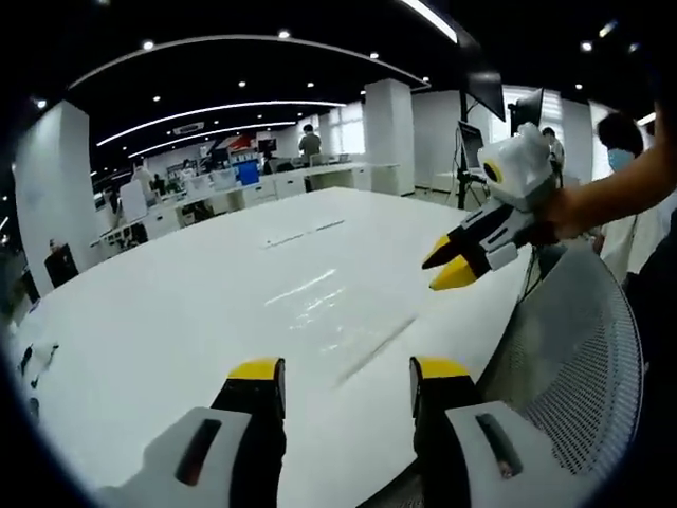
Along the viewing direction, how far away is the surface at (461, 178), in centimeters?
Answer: 92.8 centimeters, roughly.
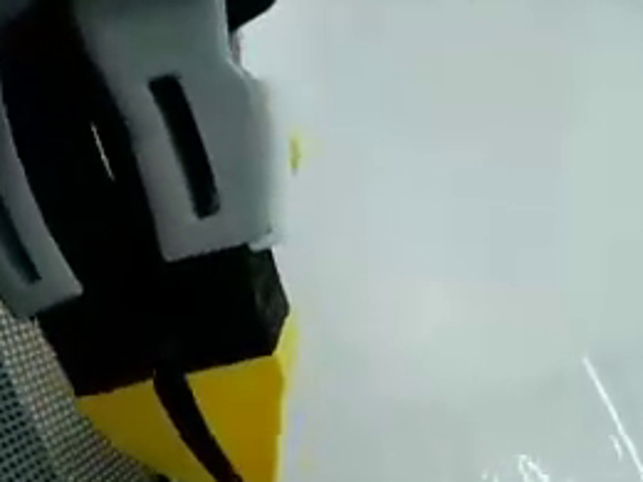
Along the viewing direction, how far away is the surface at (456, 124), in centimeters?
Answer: 40.7 centimeters, roughly.
